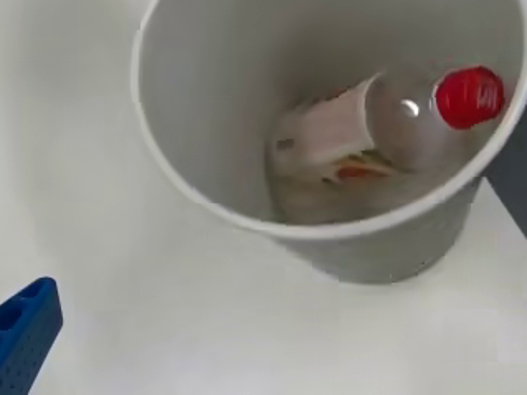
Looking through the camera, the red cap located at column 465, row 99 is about 352 millimeters away.
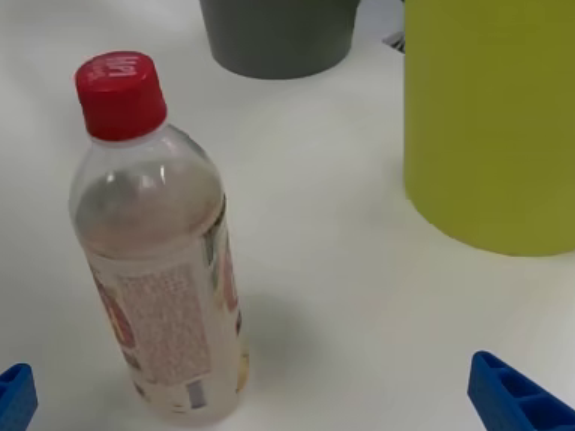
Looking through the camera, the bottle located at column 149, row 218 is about 233 millimeters away.
